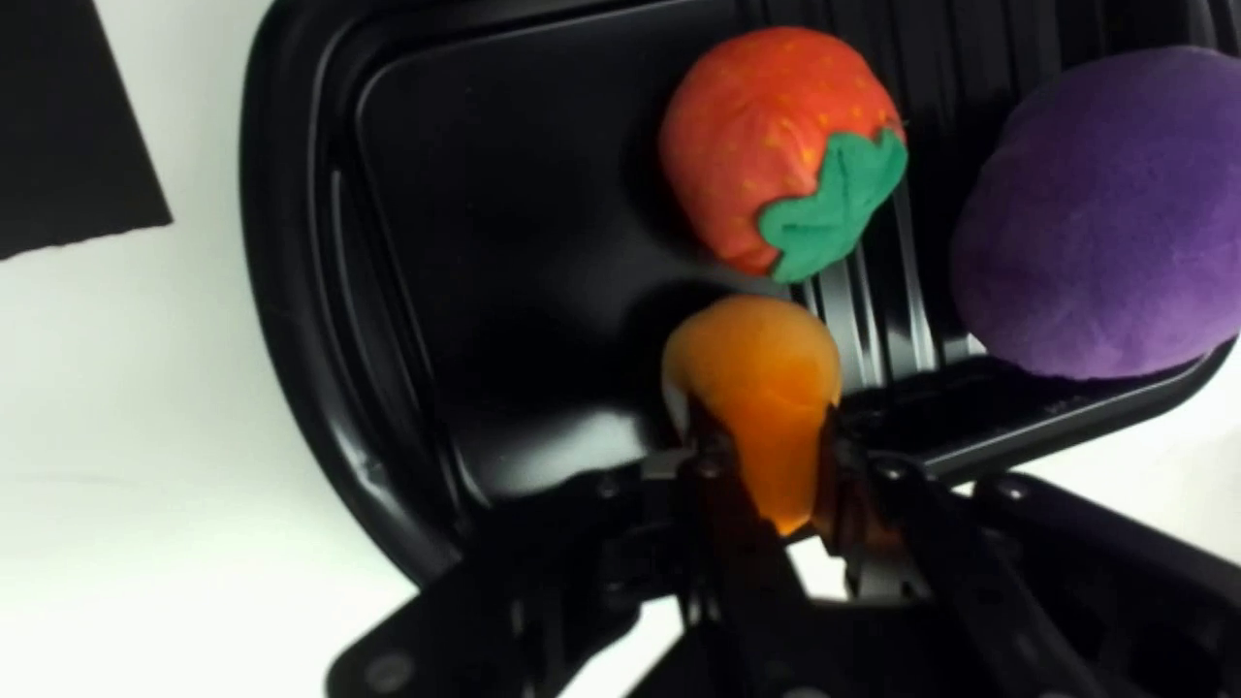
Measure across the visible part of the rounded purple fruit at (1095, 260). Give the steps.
Real size ≈ 7.4 cm
Opposite edges: (1095, 61), (1095, 378)
Apparent size = 378 - 61 = 317 px
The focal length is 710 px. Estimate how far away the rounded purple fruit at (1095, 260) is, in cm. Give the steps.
Depth = focal length × real size / apparent size = 710 × 7.4 / 317 = 16.6 cm
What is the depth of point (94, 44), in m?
0.155
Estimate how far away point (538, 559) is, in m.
0.102
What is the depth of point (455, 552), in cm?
16.4
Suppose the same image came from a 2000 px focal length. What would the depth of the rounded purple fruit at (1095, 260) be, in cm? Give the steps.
Depth = focal length × real size / apparent size = 2000 × 7.4 / 317 = 46.7 cm
